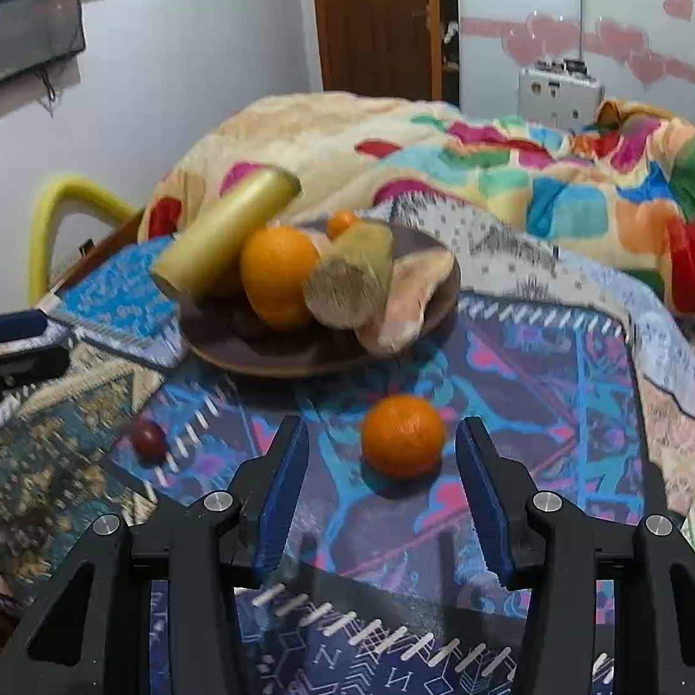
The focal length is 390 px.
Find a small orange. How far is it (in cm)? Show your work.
Pixel: (402, 429)
Opposite edges: (361, 436), (445, 436)
Size in pixels = 445 - 361 = 84 px
Physical size ~ 3.5 cm
Depth = focal length * physical size / size in pixels = 390 * 3.5 / 84 = 16.2 cm
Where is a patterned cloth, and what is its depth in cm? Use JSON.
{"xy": [675, 204], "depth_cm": 43.5}
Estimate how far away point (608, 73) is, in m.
1.326
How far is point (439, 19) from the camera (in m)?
1.447
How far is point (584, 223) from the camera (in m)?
0.447
